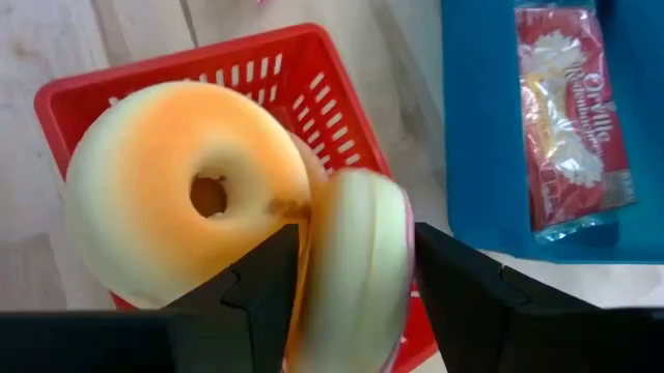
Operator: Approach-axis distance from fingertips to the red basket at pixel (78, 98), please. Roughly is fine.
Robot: Estimated 0.03 meters.
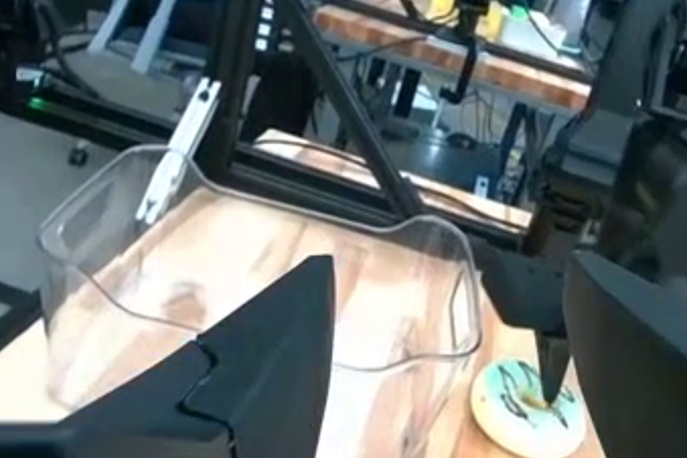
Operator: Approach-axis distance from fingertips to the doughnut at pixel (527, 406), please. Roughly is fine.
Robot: Estimated 0.27 meters.
